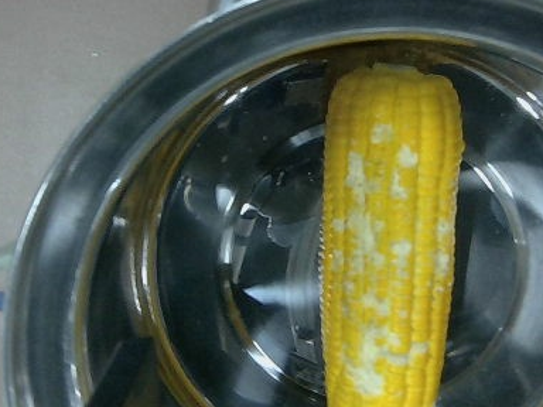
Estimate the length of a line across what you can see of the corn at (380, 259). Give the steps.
True size: about 4.8 cm
Edge pixels: (322, 255), (453, 264)
Size in pixels = sqrt((453 - 322)^2 + (264 - 255)^2) = 131 px
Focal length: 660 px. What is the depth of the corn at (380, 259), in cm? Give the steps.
Depth = focal length * true size / size in pixels = 660 * 4.8 / 131 = 24.2 cm
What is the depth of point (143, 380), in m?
0.134
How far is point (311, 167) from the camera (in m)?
0.280
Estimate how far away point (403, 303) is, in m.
0.232
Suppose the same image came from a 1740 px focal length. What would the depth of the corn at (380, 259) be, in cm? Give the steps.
Depth = focal length * true size / size in pixels = 1740 * 4.8 / 131 = 63.8 cm
